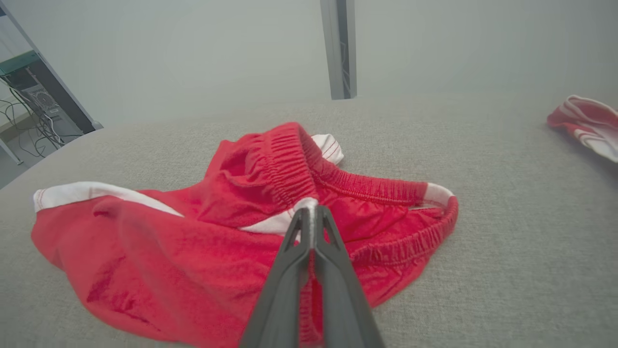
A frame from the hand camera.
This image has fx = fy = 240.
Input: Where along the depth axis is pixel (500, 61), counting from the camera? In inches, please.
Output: 20.0 in
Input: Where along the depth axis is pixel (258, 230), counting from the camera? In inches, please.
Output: 4.4 in
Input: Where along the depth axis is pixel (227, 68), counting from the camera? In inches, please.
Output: 25.5 in
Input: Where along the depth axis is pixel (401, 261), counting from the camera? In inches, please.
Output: 5.8 in
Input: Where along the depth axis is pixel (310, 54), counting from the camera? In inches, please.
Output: 22.9 in
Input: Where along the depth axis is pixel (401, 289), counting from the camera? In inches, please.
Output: 5.7 in
